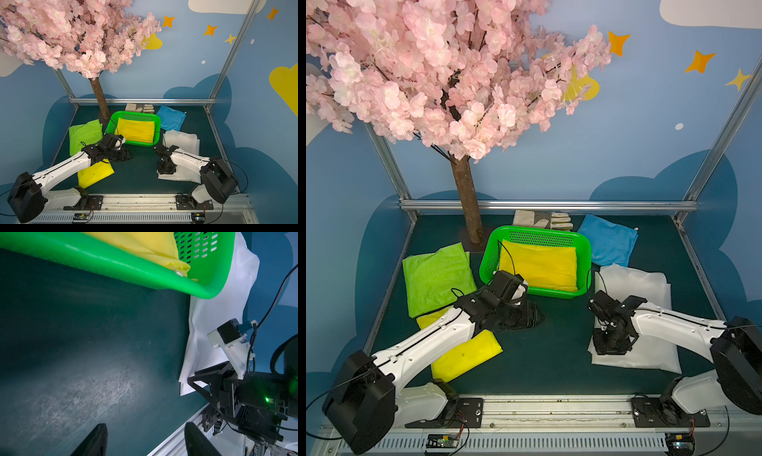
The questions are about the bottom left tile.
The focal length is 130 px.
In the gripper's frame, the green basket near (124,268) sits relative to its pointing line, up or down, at 3.7 inches up.
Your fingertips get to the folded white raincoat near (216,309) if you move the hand 6.3 inches right, 1.1 inches up and 9.3 inches forward.
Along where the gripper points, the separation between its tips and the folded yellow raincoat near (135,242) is 4.8 inches.
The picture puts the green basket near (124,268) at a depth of 3.5 inches.
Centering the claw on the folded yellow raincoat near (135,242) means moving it 0.6 inches left and 4.9 inches up.
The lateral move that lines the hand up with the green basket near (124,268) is 0.6 inches left.
